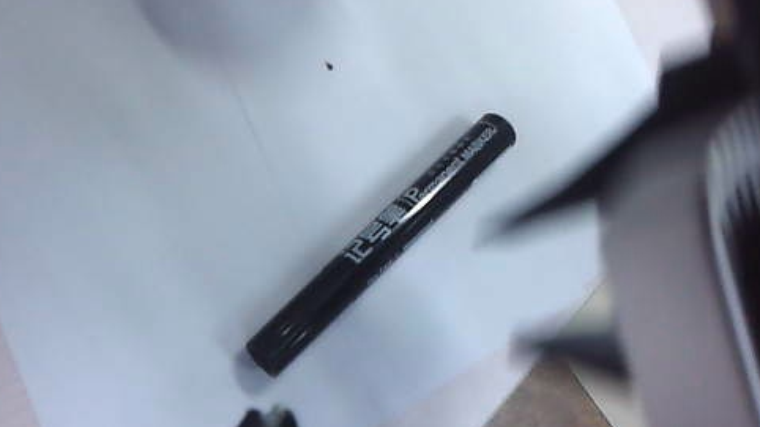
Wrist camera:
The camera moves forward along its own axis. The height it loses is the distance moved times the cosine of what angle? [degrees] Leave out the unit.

29

